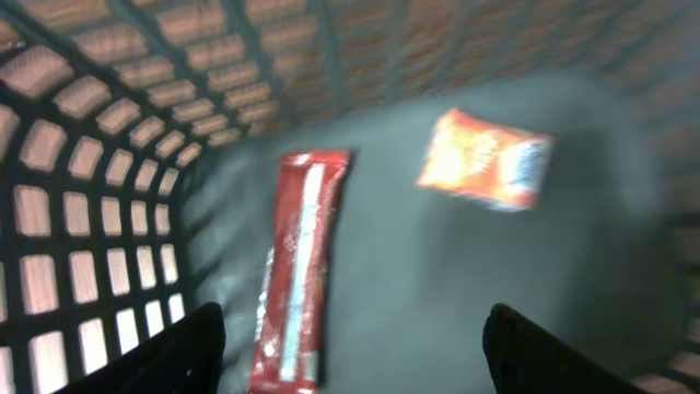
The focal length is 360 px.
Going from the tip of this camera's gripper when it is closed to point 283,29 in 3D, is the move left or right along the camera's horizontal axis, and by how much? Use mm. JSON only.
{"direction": "left", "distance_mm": 29}

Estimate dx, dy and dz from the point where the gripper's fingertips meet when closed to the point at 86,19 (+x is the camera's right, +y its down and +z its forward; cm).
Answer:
(-9.9, -10.1, 3.7)

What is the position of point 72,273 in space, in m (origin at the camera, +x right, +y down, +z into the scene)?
(-0.149, 0.040, 0.187)

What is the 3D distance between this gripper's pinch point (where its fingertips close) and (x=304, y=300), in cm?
17.5

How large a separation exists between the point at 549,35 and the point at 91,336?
31.6cm

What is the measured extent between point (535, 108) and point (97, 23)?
0.904 ft

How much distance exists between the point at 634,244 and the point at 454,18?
8.64 inches

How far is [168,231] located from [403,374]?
20.3cm

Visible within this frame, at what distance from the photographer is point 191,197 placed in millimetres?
280

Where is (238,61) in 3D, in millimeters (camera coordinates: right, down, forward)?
(-56, -67, 175)

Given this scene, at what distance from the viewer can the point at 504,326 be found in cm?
8.4

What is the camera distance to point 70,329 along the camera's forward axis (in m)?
0.18

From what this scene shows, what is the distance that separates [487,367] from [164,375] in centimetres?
24.6

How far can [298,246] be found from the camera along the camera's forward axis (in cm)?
26.8

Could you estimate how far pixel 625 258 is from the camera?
0.856 ft

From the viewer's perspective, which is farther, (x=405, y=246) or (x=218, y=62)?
(x=405, y=246)

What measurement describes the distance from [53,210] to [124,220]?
0.159 ft

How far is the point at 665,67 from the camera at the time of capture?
218 millimetres

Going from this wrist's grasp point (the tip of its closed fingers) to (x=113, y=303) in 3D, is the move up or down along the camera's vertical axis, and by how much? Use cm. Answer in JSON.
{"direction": "down", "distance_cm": 2.9}

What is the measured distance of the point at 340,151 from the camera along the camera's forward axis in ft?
0.91

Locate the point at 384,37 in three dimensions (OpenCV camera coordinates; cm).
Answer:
(1.6, -8.1, 17.9)

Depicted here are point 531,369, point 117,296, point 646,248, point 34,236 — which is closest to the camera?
point 531,369

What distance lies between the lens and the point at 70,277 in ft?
0.61

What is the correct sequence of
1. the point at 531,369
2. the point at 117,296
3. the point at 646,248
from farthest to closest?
the point at 646,248 > the point at 117,296 > the point at 531,369

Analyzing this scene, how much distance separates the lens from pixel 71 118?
17.9 centimetres

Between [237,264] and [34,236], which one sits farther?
[237,264]

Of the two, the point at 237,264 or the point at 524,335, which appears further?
the point at 237,264
